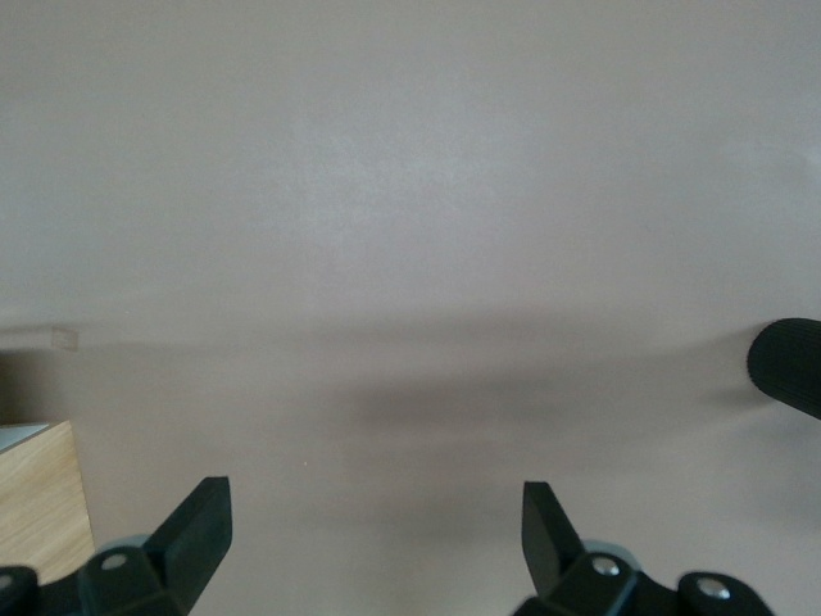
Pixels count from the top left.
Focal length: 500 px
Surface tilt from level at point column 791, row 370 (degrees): 87°
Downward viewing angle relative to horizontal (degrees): 82°
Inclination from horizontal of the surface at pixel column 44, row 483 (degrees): 89°
